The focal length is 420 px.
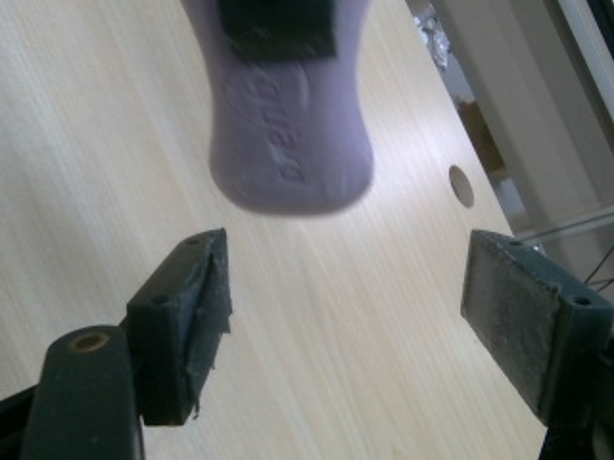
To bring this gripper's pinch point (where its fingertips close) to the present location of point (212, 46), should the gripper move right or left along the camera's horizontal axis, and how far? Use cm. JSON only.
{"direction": "left", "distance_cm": 3.0}

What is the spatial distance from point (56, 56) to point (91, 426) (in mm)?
192

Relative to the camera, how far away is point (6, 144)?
16.2cm

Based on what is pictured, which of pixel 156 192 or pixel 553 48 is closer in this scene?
pixel 156 192

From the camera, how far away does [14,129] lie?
166 millimetres

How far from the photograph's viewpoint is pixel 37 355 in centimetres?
14.8

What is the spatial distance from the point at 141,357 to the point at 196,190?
0.515 ft

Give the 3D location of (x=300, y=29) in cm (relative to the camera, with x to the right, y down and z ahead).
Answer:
(-0.1, -4.1, 8.4)

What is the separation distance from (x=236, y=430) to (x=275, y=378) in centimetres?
3.2

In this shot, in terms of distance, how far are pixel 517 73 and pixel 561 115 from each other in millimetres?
170

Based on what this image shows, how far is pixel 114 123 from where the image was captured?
7.71 inches

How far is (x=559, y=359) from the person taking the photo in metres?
0.069

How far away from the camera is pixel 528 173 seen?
1139 millimetres

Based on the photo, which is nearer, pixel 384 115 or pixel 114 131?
pixel 114 131

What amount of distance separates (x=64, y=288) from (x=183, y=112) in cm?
11.2

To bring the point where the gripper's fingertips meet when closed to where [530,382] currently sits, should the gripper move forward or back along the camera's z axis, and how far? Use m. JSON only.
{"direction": "back", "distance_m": 0.036}

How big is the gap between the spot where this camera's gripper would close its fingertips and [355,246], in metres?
0.185

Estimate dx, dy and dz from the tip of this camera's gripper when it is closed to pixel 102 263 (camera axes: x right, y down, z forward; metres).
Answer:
(-0.094, 0.008, 0.061)

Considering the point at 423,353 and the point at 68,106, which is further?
the point at 423,353

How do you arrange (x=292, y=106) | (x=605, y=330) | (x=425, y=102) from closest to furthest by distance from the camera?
1. (x=605, y=330)
2. (x=292, y=106)
3. (x=425, y=102)

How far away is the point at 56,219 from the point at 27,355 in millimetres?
52

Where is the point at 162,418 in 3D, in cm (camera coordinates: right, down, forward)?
(-2.5, 3.2, 7.1)

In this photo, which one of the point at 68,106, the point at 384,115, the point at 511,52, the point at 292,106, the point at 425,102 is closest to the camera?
the point at 292,106

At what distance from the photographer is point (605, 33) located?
0.956m

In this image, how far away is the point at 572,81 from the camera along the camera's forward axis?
41.05 inches

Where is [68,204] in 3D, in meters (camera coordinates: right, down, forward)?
(-0.098, -0.011, 0.171)

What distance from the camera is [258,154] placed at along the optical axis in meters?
0.107
